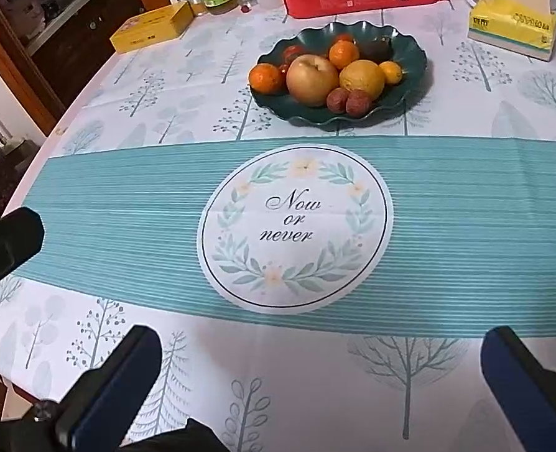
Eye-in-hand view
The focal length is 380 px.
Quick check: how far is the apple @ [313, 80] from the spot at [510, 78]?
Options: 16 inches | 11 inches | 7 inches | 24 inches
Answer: 11 inches
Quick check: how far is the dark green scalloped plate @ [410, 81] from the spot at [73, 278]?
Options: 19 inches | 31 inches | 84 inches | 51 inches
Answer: 19 inches
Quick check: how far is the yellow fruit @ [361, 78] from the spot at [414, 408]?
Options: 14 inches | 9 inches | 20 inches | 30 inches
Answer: 14 inches
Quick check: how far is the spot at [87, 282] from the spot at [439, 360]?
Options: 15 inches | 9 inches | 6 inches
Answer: 15 inches
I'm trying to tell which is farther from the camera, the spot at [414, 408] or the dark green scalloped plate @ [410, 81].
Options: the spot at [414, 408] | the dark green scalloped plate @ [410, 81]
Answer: the dark green scalloped plate @ [410, 81]
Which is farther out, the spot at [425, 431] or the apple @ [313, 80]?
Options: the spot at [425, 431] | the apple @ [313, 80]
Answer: the apple @ [313, 80]
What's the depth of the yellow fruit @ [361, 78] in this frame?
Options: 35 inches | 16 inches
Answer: 16 inches
